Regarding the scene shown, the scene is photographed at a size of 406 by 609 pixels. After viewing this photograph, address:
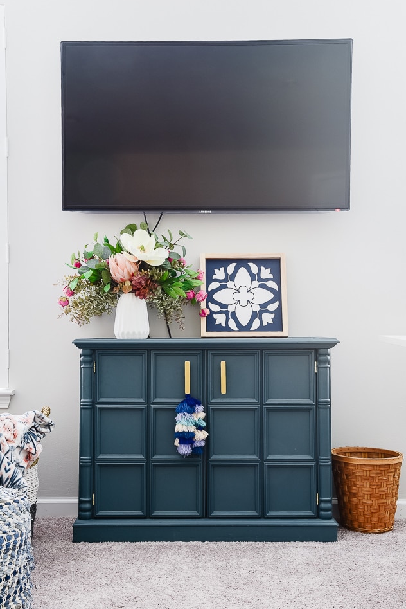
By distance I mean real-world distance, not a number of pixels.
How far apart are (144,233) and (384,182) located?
4.00ft

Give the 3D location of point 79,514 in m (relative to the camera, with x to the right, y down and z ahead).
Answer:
(-0.51, 0.86, 2.16)

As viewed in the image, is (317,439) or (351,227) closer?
(317,439)

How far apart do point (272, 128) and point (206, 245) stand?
0.62 meters

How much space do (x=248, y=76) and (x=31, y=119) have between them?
1062mm

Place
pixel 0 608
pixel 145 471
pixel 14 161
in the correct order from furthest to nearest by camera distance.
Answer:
pixel 14 161
pixel 145 471
pixel 0 608

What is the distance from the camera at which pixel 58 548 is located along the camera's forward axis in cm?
209

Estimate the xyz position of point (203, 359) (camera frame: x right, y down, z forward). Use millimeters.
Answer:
(4, 232, 2211)

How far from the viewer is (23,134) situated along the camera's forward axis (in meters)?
2.57

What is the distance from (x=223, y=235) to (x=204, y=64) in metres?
0.79

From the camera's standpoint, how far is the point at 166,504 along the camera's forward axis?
2173 millimetres

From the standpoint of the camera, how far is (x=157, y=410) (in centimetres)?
220

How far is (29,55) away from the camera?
8.40 ft

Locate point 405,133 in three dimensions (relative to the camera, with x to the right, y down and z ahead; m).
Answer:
(0.98, -0.83, 2.59)

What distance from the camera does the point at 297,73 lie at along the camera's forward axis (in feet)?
8.10

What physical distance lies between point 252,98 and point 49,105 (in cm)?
98

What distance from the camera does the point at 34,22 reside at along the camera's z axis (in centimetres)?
256

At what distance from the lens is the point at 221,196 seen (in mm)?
2480

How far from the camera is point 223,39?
2571 millimetres

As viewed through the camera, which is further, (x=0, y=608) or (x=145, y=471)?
(x=145, y=471)

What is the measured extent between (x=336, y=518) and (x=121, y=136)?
2.04 metres

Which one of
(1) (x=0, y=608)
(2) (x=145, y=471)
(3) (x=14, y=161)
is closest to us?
(1) (x=0, y=608)

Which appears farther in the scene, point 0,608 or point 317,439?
point 317,439
